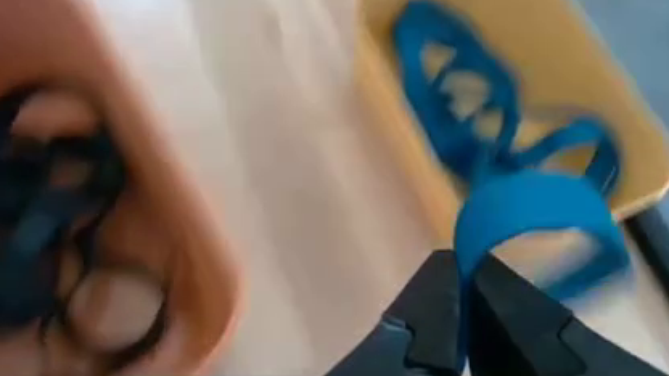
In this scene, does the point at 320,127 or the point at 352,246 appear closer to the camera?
the point at 352,246

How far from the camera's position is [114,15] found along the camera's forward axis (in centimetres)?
35.2

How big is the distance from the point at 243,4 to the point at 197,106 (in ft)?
0.312

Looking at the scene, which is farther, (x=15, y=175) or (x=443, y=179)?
(x=443, y=179)

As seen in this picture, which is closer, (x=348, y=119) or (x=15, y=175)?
(x=15, y=175)

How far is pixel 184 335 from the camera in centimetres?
26.1

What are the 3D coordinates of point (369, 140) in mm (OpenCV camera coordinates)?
(24, -31, 346)

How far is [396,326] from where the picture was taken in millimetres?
72

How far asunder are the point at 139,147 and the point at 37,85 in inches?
2.64

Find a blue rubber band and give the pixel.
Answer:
(534, 219)

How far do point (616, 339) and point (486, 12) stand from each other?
0.245m

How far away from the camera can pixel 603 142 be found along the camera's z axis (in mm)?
313

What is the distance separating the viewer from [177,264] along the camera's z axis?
268 millimetres

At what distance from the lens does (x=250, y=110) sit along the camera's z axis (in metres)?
0.339

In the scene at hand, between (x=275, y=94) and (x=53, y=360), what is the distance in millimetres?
191

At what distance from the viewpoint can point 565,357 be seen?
61mm

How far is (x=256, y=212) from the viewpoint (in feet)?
1.006

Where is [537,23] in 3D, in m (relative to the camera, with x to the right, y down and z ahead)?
(0.143, -0.116, 0.354)
